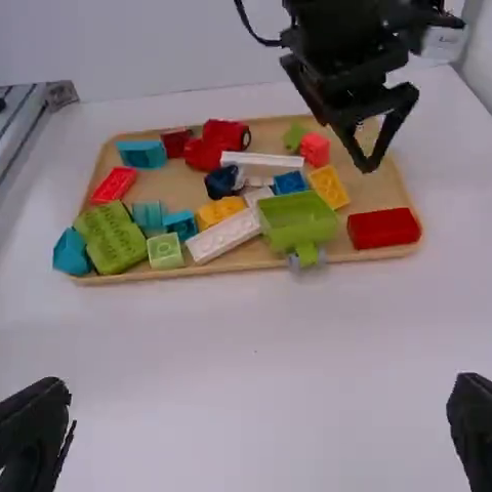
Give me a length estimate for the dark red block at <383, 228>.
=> 6.9 cm
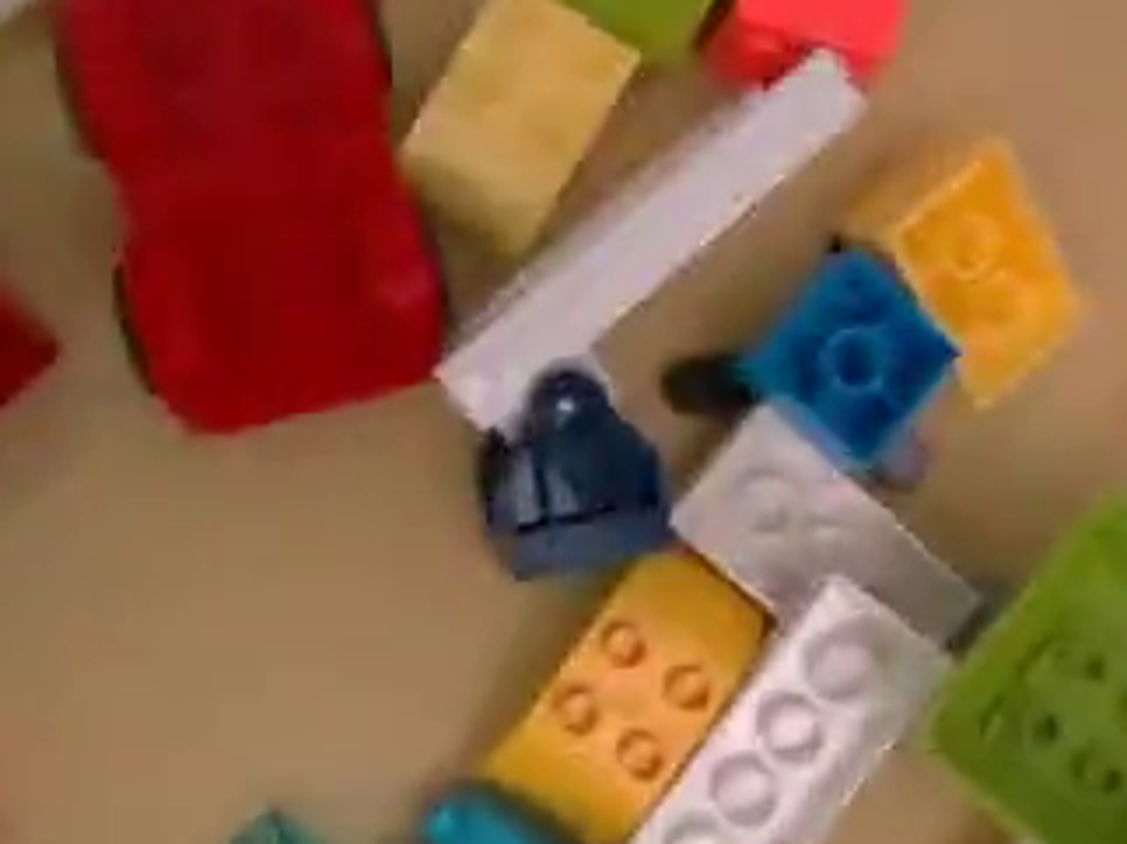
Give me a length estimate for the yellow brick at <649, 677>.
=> 5.9 cm
